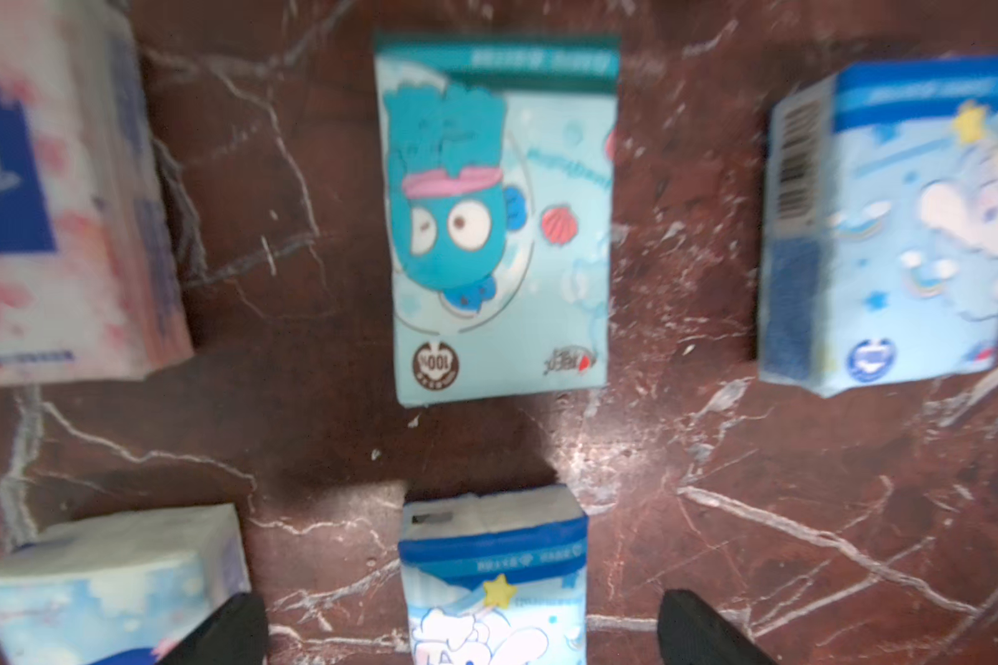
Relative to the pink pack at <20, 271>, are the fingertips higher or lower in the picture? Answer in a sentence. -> The fingertips are lower in the picture.
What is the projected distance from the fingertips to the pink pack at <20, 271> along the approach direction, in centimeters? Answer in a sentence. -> The forward distance from the fingertips along the tool axis to the pink pack at <20, 271> is 2 cm.
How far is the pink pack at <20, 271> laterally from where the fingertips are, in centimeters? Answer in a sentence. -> To line the gripper up with the pink pack at <20, 271>, it needs to move 9 cm to the left.
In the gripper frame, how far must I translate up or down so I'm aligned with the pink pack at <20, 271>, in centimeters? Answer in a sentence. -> On the wrist cam picture, the pink pack at <20, 271> is away from where the fingers aim, vertically, by 7 cm up.
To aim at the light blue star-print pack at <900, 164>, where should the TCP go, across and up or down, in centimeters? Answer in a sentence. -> The lateral and vertical move bringing the gripper in line with the light blue star-print pack at <900, 164> is 10 cm to the right and 8 cm up.
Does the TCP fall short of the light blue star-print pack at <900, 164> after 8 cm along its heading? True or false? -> False.
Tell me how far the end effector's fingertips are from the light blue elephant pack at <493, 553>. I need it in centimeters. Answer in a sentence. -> The light blue elephant pack at <493, 553> lies roughly 2 cm from the fingertips.
